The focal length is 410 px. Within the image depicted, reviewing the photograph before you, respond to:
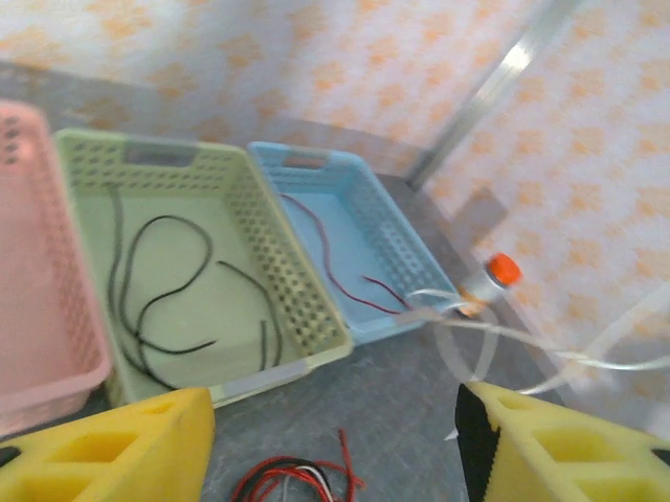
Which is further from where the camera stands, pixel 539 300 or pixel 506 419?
pixel 539 300

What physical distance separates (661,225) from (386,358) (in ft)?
1.531

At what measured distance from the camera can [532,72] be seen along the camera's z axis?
0.740 metres

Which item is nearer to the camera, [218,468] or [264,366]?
[218,468]

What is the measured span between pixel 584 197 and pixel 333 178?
16.69 inches

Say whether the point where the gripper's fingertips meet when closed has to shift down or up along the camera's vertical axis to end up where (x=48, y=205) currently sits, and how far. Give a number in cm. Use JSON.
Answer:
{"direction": "up", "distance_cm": 7.8}

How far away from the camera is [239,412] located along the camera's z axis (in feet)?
1.270

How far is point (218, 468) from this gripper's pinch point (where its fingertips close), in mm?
310

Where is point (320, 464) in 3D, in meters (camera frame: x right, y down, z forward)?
(-0.009, 0.204, 0.393)

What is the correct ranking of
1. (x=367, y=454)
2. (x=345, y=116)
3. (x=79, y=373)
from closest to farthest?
1. (x=79, y=373)
2. (x=367, y=454)
3. (x=345, y=116)

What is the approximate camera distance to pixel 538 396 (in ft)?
2.094

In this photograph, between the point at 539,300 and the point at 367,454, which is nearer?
the point at 367,454

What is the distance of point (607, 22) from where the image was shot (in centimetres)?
65.0

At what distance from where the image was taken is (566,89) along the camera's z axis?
0.698 metres

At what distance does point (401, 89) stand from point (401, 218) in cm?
25.0

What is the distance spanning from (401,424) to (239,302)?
232mm

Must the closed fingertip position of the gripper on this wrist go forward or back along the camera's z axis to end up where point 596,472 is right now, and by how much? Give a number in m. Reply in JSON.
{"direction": "back", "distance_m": 0.036}

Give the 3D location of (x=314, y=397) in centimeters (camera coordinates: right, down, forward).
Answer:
(-1.6, 15.6, 43.8)

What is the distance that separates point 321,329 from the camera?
429 mm

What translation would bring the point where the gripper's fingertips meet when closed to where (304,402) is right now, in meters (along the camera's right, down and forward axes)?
(-0.028, 0.122, 0.335)

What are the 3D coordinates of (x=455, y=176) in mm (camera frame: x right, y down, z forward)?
(267, -161, 871)

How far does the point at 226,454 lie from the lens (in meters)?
0.358

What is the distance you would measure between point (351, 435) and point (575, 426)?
39.6cm

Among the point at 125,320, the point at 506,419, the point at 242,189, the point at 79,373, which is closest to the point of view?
the point at 506,419

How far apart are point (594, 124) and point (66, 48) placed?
753 mm

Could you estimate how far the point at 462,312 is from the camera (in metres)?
0.673

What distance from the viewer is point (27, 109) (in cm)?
38.4
